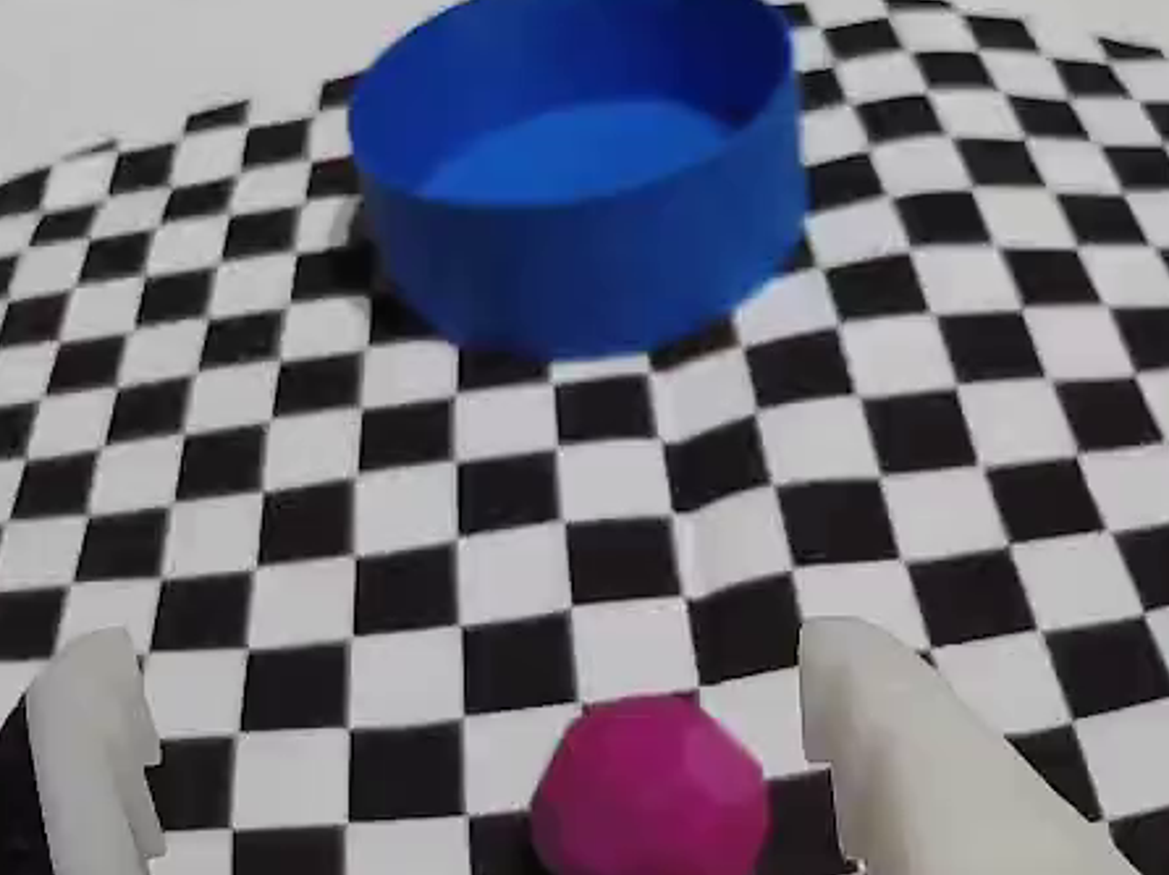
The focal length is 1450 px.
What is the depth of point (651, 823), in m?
0.187
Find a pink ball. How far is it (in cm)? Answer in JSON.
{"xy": [646, 805], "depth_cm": 18.7}
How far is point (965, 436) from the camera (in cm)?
27.4
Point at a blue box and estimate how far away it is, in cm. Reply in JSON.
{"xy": [580, 153], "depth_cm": 35.4}
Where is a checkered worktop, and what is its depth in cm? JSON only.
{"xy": [1096, 370], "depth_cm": 28.6}
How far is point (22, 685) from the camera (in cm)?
24.4
